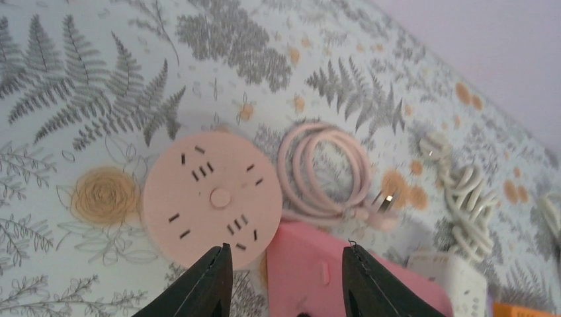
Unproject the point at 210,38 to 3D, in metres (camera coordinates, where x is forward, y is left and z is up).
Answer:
(0.269, 0.067, 0.113)

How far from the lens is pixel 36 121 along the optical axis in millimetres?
188

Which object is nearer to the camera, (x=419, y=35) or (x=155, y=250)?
(x=155, y=250)

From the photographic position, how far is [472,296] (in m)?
0.26

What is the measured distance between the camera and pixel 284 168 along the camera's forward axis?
0.27 metres

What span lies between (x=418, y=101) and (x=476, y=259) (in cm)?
21.7

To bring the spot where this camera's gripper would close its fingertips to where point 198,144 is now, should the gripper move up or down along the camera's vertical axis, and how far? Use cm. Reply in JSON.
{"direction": "up", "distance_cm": 4.4}

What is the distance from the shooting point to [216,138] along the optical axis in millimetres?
220

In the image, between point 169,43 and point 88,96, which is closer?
point 88,96

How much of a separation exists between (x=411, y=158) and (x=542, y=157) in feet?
1.35

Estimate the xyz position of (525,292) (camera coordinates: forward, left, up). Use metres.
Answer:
(0.412, -0.354, -0.197)

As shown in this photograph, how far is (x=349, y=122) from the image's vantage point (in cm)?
32.9

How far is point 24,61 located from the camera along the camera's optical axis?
0.636ft

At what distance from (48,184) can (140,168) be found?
5.5 cm

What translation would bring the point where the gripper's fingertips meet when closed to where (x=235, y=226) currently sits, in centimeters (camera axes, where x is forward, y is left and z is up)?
(11.0, 3.5, -1.5)

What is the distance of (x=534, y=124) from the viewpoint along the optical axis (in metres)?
0.55

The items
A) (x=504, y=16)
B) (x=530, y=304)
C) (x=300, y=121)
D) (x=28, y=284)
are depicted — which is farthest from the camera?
(x=530, y=304)

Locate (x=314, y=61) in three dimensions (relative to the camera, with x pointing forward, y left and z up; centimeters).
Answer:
(32.8, -3.8, 11.1)

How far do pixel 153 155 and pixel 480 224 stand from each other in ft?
1.23

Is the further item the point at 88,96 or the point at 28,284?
the point at 88,96

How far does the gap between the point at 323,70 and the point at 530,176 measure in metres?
0.47

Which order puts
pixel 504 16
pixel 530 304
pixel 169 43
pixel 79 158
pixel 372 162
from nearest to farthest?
pixel 79 158 < pixel 169 43 < pixel 372 162 < pixel 504 16 < pixel 530 304

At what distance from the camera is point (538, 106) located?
1.658ft

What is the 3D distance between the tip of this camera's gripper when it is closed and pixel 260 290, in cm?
15.3

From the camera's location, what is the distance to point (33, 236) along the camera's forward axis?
0.17m

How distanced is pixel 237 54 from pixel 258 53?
23 mm

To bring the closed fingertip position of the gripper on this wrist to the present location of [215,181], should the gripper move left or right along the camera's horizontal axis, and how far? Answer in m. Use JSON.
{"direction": "left", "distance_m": 0.050}
